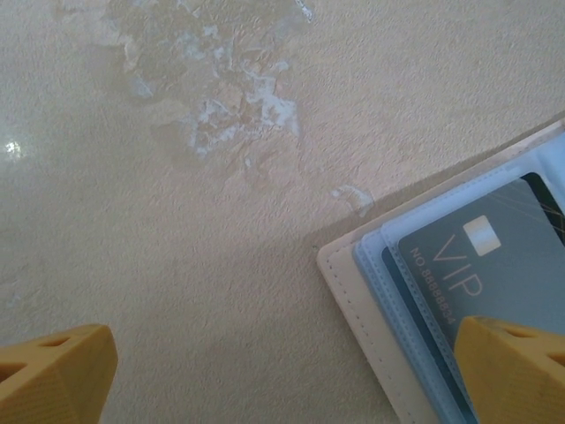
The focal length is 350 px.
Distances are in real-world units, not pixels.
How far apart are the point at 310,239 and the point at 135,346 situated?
7.1cm

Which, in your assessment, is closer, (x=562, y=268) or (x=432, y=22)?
(x=562, y=268)

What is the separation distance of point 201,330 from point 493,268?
0.097 metres

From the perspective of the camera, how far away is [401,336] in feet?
0.368

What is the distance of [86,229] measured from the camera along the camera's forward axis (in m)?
0.124

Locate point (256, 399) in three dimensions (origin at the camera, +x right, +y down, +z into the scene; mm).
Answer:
(-7, 63, 114)

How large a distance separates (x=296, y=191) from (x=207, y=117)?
0.143 ft

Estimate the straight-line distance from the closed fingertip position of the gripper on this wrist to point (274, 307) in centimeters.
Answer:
2.4

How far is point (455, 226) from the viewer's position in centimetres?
10.8

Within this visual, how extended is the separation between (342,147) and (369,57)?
0.123ft

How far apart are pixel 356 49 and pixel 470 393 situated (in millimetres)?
119

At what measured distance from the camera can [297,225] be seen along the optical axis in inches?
4.80

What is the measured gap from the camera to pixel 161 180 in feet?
0.412

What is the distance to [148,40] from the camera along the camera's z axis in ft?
0.440

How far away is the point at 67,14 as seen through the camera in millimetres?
137

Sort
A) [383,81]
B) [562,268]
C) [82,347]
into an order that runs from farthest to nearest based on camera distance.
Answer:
[383,81] → [562,268] → [82,347]

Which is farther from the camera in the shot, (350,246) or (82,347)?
(350,246)

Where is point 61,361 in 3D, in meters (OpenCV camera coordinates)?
(-0.047, 0.033, 0.074)

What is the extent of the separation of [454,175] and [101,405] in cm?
13.1

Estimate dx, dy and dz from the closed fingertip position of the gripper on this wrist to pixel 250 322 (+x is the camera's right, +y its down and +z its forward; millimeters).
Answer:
(-11, 4, 24)

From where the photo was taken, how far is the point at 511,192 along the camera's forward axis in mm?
110

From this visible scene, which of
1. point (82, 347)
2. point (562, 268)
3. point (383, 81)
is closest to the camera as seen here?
point (82, 347)

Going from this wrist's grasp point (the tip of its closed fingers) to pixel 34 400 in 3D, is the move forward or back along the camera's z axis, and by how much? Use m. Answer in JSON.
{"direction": "back", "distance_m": 0.027}

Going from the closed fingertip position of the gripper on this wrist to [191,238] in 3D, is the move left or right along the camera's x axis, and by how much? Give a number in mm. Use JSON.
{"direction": "left", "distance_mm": 32}

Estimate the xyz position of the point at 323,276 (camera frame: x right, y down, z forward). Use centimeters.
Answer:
(1.5, 2.3, 11.8)

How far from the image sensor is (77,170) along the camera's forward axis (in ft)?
0.417

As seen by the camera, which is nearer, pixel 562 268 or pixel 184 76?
pixel 562 268
